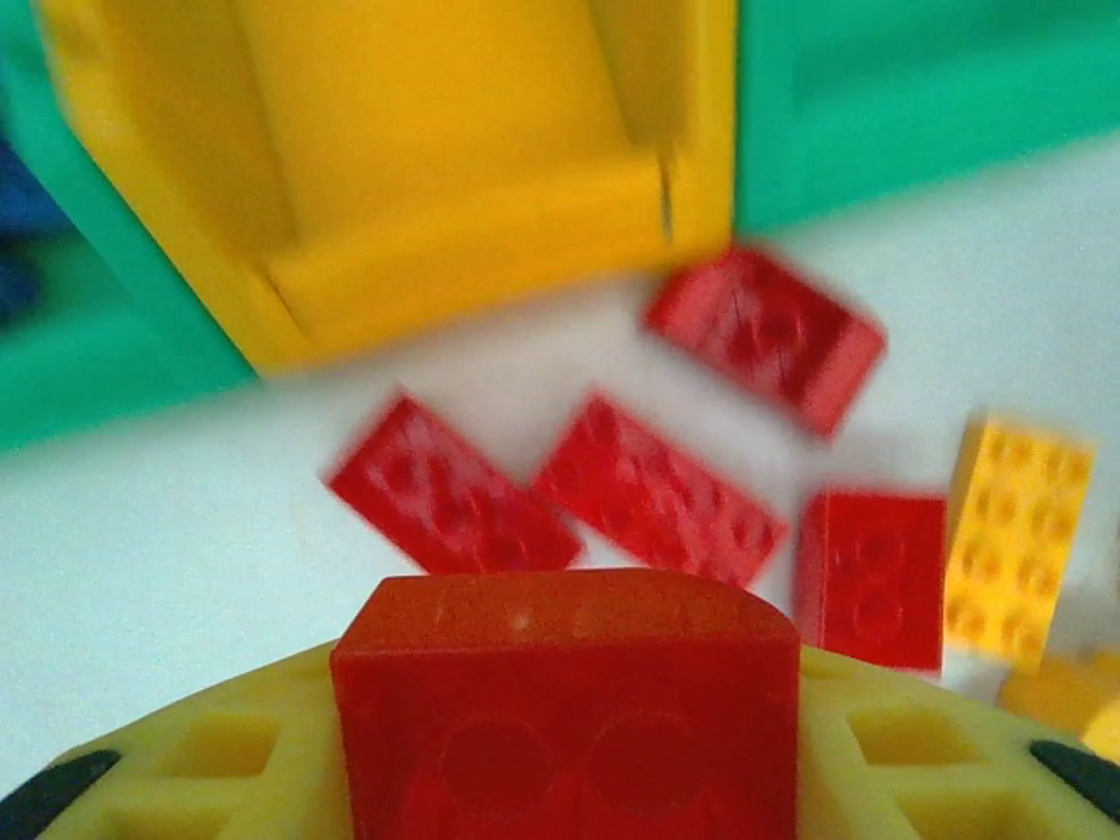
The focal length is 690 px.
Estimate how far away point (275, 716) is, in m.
0.071
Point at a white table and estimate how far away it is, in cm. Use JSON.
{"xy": [175, 560], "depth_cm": 19.8}
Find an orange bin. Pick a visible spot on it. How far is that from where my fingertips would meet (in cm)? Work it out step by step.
Where the fingertips would meet: pixel (572, 675), depth ≈ 9.4 cm
Orange bin: pixel (473, 175), depth ≈ 19.8 cm
Forward = object depth - fingertip depth = 19.8 - 9.4 = 10.4 cm
Right of the fingertips ≈ -2.7 cm
Down from the fingertips ≈ -10.5 cm
Distance = √(forward² + right² + down²) = √(10.4² + (-2.7)² + (-10.5)²) = 15.0 cm
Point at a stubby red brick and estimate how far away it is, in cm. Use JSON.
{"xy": [569, 700], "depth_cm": 6.9}
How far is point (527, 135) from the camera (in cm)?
19.8
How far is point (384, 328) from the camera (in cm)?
16.6
